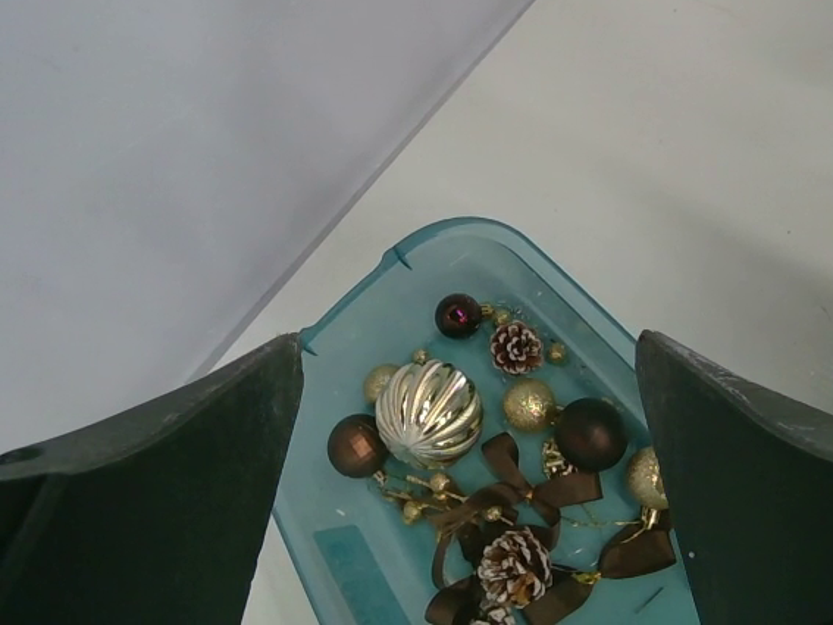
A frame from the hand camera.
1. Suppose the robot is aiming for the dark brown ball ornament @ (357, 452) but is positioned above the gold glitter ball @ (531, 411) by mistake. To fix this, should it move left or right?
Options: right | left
left
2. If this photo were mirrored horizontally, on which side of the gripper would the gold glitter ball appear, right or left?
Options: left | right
left
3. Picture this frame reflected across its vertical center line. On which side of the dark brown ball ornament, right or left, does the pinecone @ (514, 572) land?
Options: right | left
left
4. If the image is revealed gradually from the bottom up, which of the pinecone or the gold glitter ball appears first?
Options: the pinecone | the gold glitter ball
the pinecone
